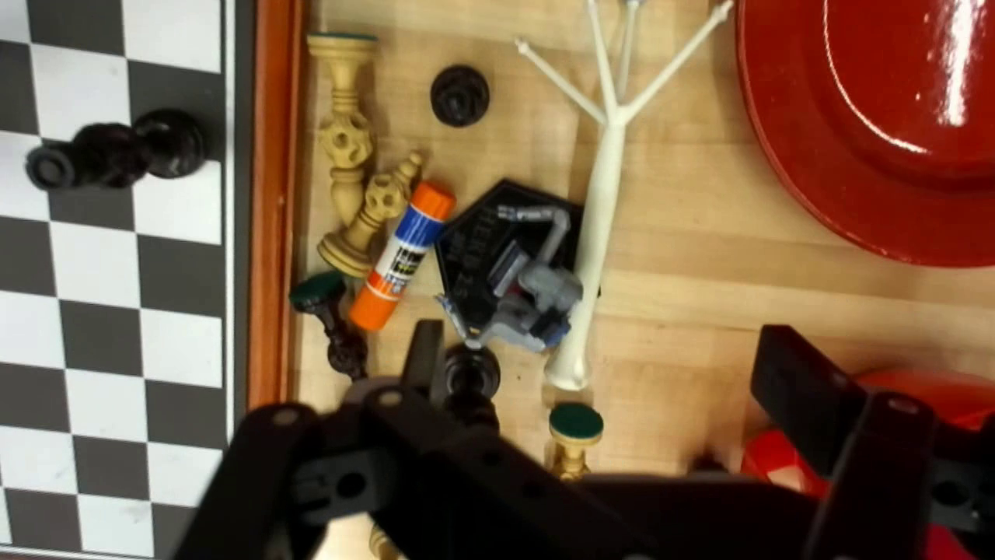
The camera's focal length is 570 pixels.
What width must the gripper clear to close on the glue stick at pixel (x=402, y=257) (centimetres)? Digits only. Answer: 1.8
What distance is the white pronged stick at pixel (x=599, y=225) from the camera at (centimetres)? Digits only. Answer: 26.2
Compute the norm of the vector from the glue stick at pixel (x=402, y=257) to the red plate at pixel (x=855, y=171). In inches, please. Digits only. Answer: 8.8
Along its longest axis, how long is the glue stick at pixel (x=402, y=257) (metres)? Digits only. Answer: 0.082
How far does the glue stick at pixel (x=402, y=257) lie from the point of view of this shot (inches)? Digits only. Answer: 10.9
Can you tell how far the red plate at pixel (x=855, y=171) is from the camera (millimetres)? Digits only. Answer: 275
